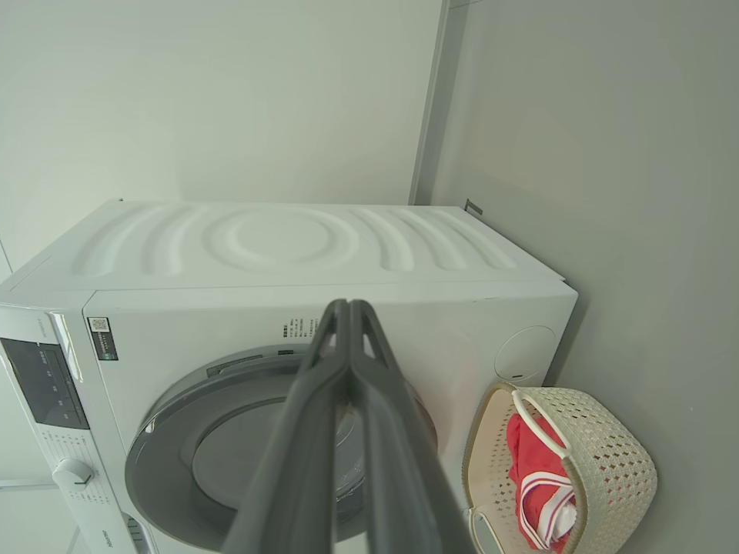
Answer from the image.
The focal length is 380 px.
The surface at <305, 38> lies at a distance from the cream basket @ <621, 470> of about 0.950 meters.
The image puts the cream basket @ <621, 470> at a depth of 0.419 meters.
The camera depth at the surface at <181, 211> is 0.718 meters.
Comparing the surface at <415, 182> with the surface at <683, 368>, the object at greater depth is the surface at <415, 182>.
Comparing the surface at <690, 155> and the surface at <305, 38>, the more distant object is the surface at <305, 38>.
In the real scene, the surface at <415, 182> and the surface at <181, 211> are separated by 0.616 meters, point to point.
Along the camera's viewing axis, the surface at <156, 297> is 0.462 meters out.
